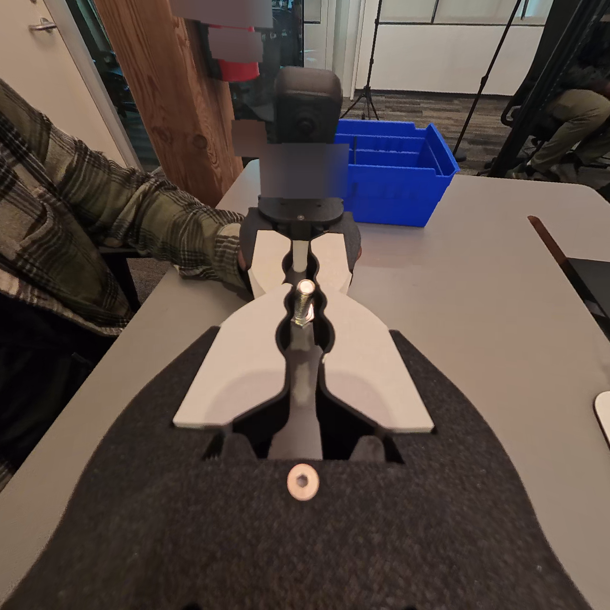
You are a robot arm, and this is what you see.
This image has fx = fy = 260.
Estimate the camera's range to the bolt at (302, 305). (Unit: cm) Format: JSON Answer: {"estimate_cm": 14.2}
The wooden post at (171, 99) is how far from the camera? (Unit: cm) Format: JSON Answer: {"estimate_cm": 58.6}
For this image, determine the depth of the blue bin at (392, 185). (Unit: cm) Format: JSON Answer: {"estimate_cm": 39.2}
